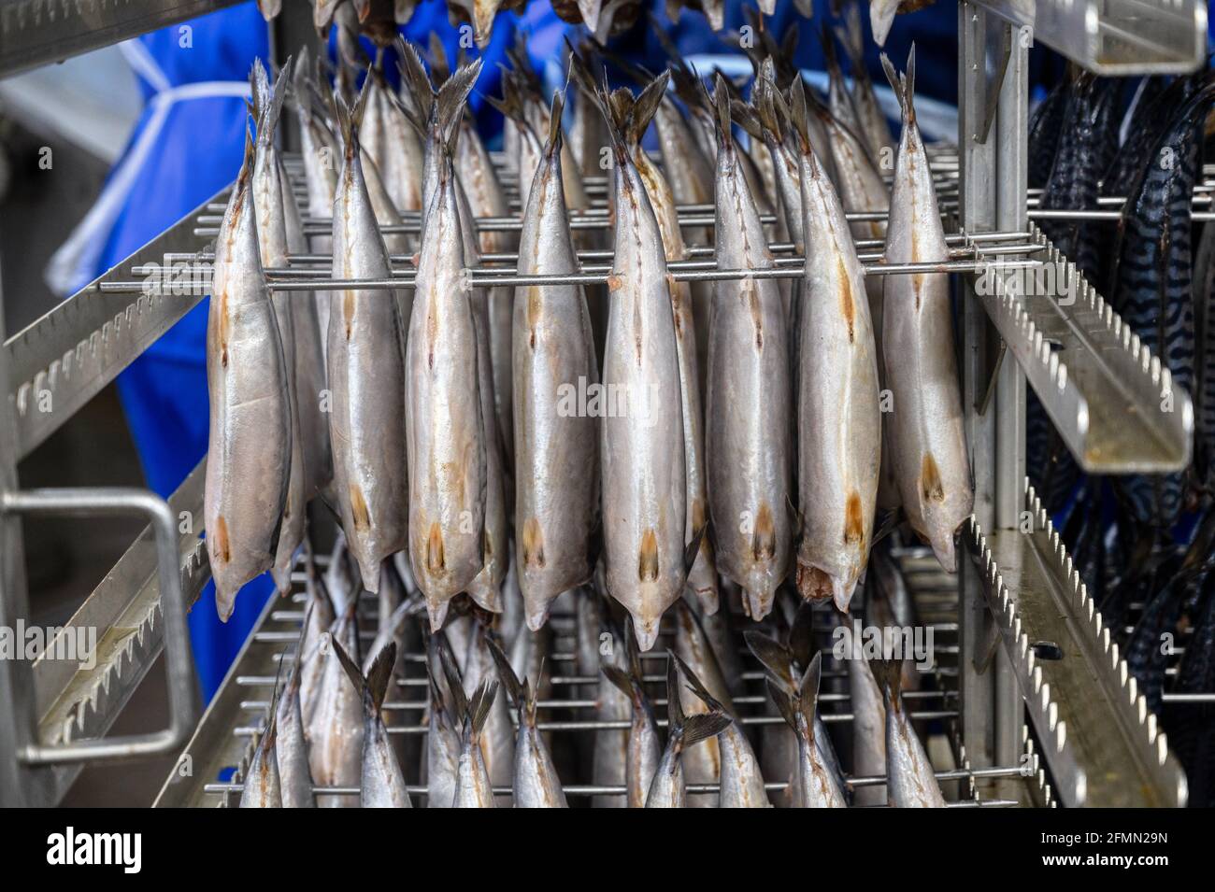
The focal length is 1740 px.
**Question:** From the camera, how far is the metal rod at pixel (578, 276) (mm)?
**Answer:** 948

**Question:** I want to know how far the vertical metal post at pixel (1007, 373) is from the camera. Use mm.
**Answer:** 1029

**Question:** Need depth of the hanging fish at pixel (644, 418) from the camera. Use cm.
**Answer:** 95.3

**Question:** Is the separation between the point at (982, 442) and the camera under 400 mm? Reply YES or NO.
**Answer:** NO.

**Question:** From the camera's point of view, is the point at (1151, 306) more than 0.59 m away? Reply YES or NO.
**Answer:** YES.

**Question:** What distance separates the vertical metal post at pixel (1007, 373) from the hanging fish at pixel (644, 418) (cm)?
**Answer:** 23.1

